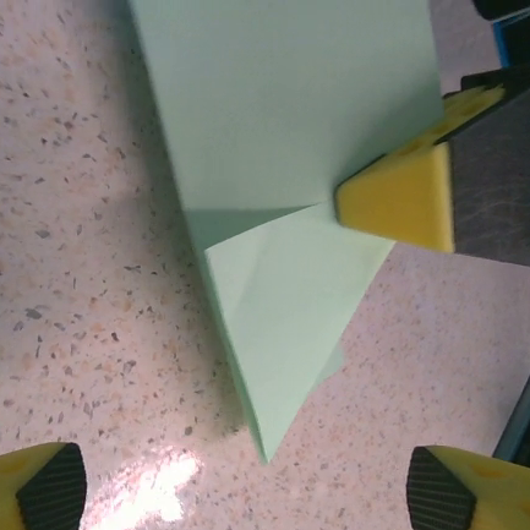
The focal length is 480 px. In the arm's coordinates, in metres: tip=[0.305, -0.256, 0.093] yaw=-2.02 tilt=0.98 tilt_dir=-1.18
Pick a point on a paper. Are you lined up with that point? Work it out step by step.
Paper: at (283, 94)
Spot straight below the gripper: (64, 435)
Offset right in the image ≈ 0.039 m
Offset up in the image ≈ 0.110 m
Image right, in the arm's axes = (cos(yaw), sin(yaw)) = (cos(-2.02), sin(-2.02)) = (-0.434, -0.901)
Image up, in the arm's axes = (-sin(yaw), cos(yaw)) = (0.901, -0.434)
Move = offset right * image right + offset up * image up = 0.039 * (-0.434, -0.901) + 0.110 * (0.901, -0.434) = (0.082, -0.083) m
Goal = tip + move = (0.305, -0.256) + (0.082, -0.083) = (0.387, -0.339) m
Length of the move = sqrt(0.082^2 + (-0.083)^2) = 0.117 m
Lined up (within 0.02 m)? 0.117 >= 0.02, so no
